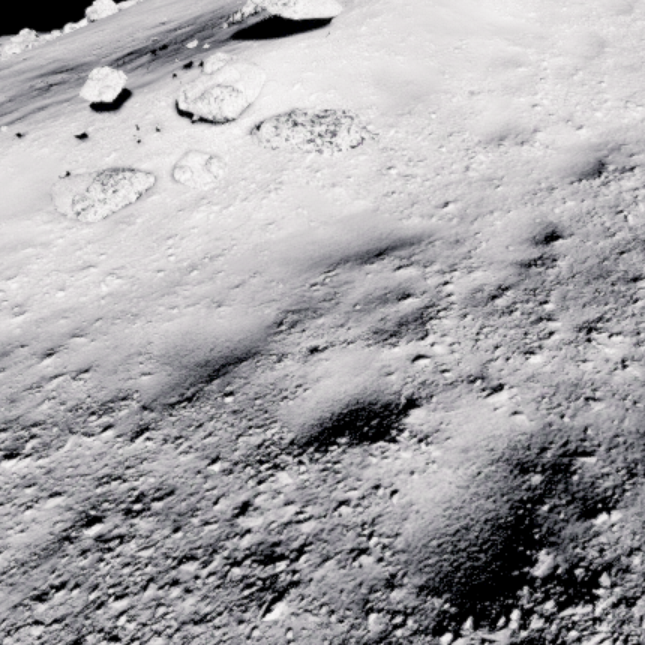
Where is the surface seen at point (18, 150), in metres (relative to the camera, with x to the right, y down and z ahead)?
(-3.81, -2.12, 7.04)

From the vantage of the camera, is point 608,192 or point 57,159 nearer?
point 608,192

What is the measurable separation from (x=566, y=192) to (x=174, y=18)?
1061 cm

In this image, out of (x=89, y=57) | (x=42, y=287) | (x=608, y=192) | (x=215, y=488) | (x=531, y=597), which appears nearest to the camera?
(x=531, y=597)

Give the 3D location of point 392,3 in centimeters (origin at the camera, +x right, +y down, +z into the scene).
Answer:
(103, -435, 716)

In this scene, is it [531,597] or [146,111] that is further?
[146,111]

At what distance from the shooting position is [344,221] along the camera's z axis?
473 cm

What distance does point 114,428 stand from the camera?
3.00 m

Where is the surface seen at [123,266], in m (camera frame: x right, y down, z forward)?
(-1.81, -0.48, 4.86)

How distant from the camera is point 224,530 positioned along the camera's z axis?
221 cm

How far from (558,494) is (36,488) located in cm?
270

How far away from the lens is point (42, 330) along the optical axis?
169 inches

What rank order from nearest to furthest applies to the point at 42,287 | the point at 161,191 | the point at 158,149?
the point at 42,287 < the point at 161,191 < the point at 158,149

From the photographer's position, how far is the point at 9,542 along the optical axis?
2.47m

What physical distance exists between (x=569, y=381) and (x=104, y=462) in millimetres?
2611

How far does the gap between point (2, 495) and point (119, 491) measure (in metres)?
0.69

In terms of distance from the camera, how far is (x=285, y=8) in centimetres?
682

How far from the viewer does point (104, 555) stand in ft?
7.42

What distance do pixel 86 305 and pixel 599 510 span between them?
4.25 m

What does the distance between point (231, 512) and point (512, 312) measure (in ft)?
6.85

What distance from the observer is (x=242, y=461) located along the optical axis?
254 cm

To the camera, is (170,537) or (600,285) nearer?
(170,537)

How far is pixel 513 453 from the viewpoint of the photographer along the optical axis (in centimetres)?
216
